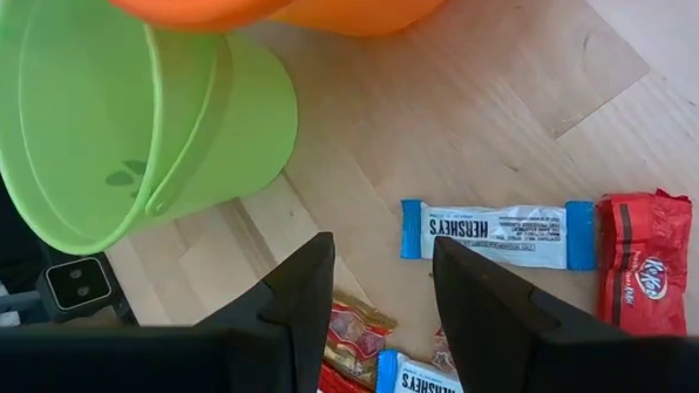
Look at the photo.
Query: Should the end effector go left or right so it's aligned with the red bar reading KitKat?
Result: right
Query: Should the end effector go left or right so it's aligned with the blue-and-white bar?
Result: right
Query: Would the red bar reading KitKat remain out ahead of the end effector after it moves 3 in forward? Return a boolean.
Result: false
Query: Advance the TCP 5 in along its approach direction: would it remain short of the blue-and-white bar? Return a boolean.
Result: false
